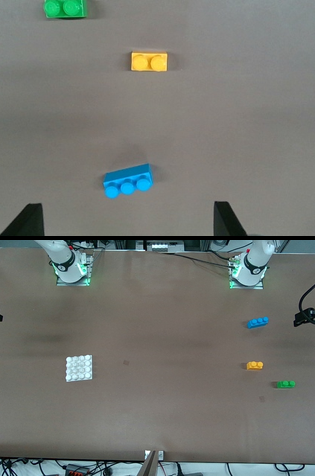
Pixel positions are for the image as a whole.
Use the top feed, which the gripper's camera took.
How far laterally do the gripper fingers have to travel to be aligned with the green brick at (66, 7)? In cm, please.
left 12.3

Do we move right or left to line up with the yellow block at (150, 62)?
right

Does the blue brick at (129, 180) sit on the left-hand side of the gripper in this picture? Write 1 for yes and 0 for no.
1

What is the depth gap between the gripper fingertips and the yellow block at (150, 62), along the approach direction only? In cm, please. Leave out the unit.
35.1

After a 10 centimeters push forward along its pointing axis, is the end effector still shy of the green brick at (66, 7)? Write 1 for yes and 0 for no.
1

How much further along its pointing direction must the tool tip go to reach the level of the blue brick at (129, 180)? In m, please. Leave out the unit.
0.394

